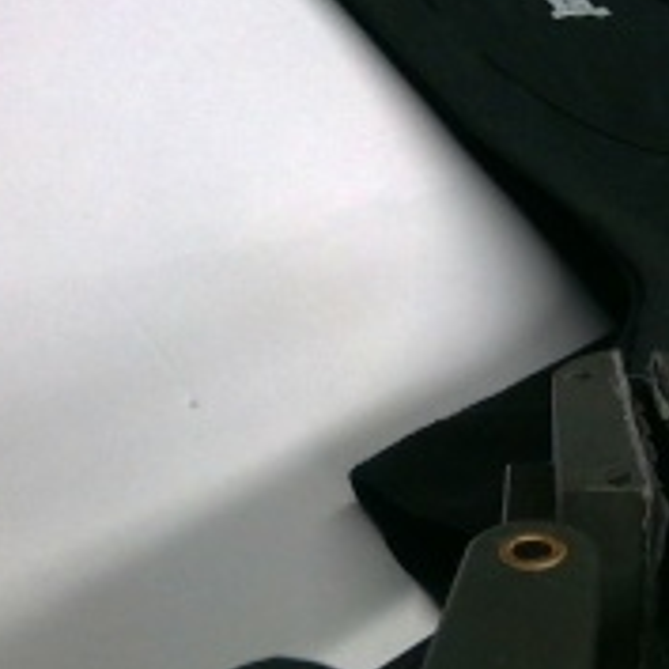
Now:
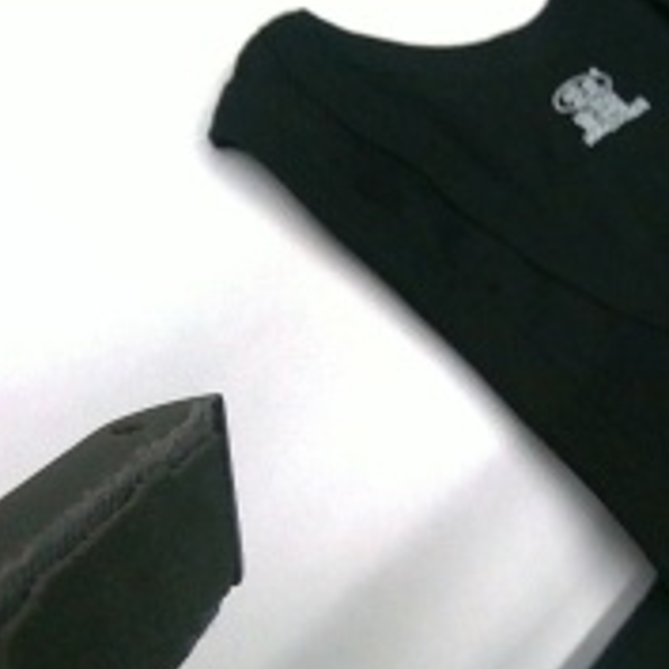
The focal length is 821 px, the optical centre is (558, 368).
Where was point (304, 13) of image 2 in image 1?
out of view
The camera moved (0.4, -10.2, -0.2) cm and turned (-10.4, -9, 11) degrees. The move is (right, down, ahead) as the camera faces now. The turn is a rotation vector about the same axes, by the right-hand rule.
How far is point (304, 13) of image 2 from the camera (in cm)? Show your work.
Match in image 1: out of view, so can't triangulate
Depth ≈ 25.6 cm
